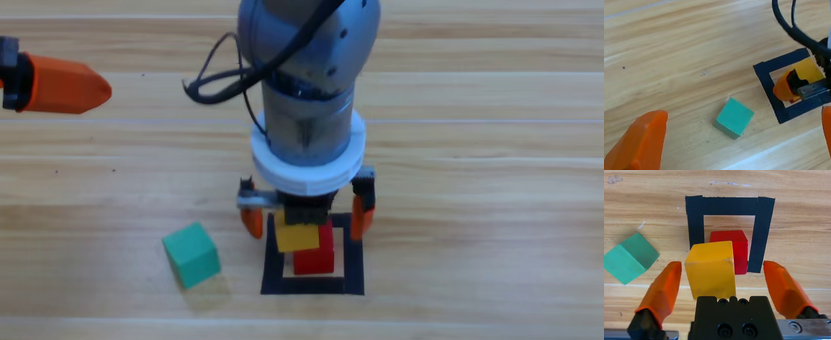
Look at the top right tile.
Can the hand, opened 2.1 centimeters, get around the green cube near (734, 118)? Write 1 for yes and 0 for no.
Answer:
0
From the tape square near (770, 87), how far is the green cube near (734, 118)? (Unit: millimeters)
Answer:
The distance is about 98 millimeters.
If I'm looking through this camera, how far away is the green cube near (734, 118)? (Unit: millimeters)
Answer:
That's 364 millimeters.
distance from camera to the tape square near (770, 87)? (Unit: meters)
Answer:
The camera is 0.428 meters from the tape square near (770, 87).
